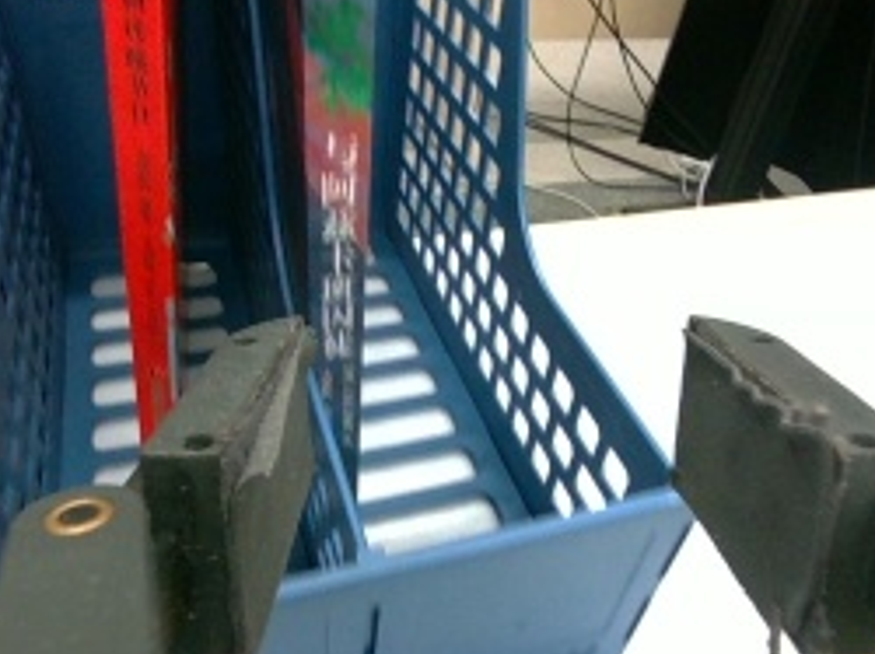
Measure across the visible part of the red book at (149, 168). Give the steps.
Real size ≈ 1.2 cm
Opposite edges: (118, 169), (174, 168)
Apparent size = √((174 − 118)² + (169 − 168)²) = 56 px
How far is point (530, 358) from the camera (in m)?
0.27
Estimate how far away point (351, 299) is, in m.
0.20
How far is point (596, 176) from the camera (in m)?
1.89
